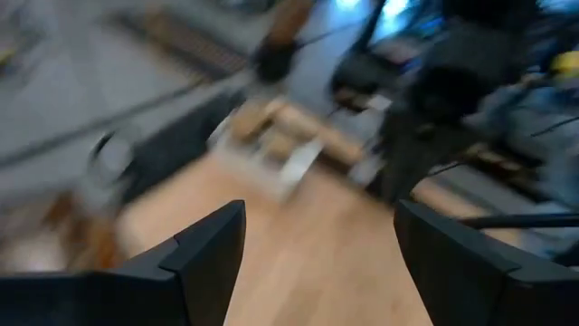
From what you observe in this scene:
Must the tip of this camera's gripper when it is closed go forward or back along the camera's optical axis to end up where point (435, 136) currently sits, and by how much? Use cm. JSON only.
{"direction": "forward", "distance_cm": 13.8}

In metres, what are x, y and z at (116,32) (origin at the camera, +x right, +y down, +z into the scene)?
(-1.629, -1.242, 2.692)

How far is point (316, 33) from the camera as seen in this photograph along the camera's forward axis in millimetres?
4037

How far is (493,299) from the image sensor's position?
6.1cm

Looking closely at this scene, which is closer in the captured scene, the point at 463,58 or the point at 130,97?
the point at 463,58

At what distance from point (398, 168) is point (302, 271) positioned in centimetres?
31.0

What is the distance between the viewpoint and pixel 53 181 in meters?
1.413

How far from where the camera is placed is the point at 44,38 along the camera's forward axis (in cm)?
228.3

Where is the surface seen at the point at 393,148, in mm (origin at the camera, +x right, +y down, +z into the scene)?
(92, -16, 266)

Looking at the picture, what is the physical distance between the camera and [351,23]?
14.382ft

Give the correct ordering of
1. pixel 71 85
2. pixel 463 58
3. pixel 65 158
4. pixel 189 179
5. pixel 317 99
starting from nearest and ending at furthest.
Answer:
pixel 463 58, pixel 189 179, pixel 65 158, pixel 71 85, pixel 317 99

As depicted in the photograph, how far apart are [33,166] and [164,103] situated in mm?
882

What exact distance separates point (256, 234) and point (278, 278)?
0.291 feet

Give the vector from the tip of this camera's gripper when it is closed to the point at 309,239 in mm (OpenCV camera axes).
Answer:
(24, 118, 440)

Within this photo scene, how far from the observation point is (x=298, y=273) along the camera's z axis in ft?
1.610

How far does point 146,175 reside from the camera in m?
0.926

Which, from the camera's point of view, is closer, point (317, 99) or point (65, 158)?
point (65, 158)

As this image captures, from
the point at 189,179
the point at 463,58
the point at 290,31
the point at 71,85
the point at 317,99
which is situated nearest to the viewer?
the point at 463,58

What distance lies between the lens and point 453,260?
7.3cm

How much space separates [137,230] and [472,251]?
0.499m

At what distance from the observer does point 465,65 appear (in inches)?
8.17

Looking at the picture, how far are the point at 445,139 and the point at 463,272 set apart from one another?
20.2 cm

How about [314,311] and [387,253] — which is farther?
[387,253]

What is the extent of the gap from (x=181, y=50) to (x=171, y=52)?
0.110 m

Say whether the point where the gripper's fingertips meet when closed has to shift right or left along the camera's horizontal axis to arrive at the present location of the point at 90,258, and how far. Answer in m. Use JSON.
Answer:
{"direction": "left", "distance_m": 0.263}

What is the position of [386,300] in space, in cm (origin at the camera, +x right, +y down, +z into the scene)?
(16.3, 23.0, 49.9)

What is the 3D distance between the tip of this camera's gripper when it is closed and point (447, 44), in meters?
0.194
